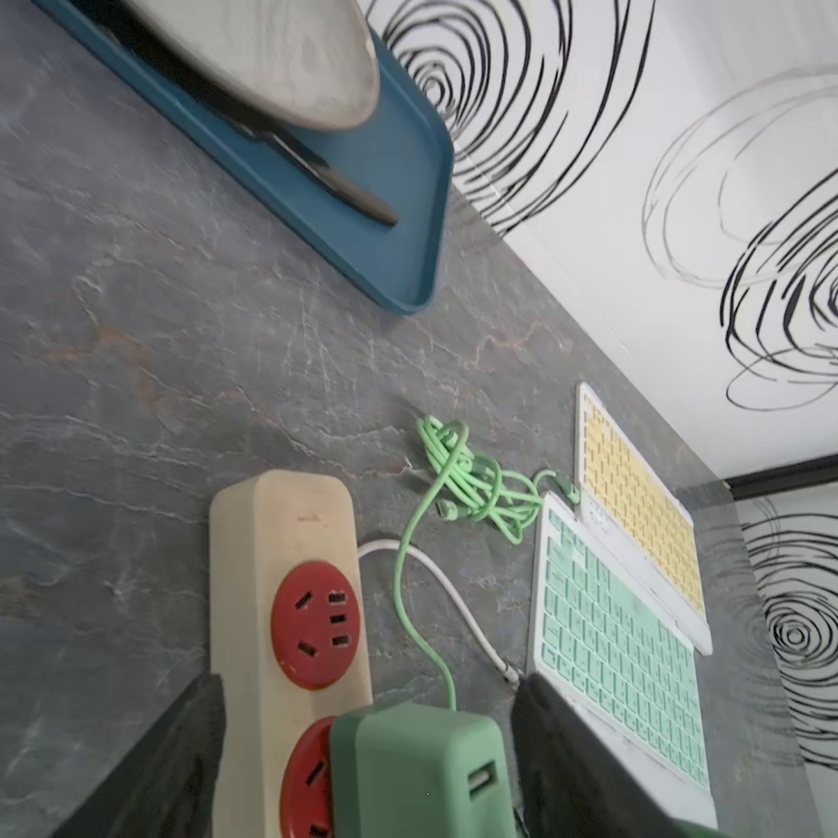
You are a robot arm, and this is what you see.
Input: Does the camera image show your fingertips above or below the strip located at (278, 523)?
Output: The fingertips appear below the strip located at (278, 523) in the camera image.
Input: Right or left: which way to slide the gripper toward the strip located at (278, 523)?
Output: The answer is left.
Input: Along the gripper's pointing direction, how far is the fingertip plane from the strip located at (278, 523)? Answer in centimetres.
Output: The strip located at (278, 523): 6.2 centimetres.
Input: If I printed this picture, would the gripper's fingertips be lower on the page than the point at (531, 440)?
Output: Yes.
